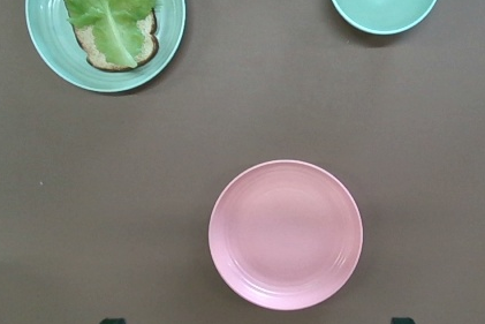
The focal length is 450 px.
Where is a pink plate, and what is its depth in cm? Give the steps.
Location: (286, 234)
Endpoints: (209, 235), (362, 235)
Span in pixels = 362 - 209 = 153 px
True span ≈ 19.8 cm
Depth = focal length · true span / span in pixels = 450 · 19.8 / 153 = 58.2 cm
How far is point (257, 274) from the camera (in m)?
0.600
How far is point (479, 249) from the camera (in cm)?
59.9
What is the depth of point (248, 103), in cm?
58.4
